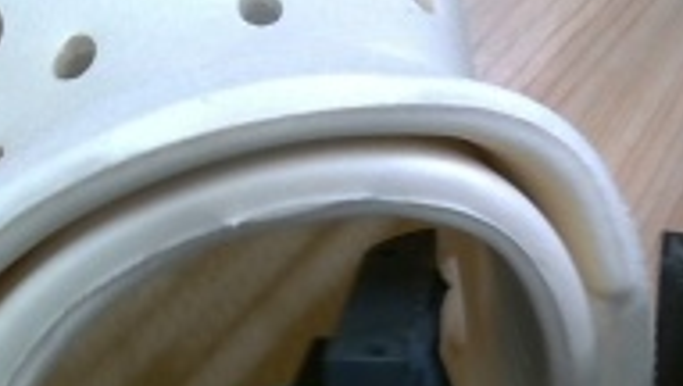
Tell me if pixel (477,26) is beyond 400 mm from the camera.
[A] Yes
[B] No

B

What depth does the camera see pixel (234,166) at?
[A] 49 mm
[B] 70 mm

B

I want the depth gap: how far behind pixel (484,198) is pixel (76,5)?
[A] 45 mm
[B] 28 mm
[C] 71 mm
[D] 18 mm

A

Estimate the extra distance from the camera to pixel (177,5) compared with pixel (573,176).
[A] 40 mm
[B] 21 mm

A

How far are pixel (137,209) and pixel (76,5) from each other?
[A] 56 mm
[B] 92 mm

A

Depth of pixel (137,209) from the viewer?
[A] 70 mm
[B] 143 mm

A

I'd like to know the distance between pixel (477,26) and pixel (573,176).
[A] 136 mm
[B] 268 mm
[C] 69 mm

A

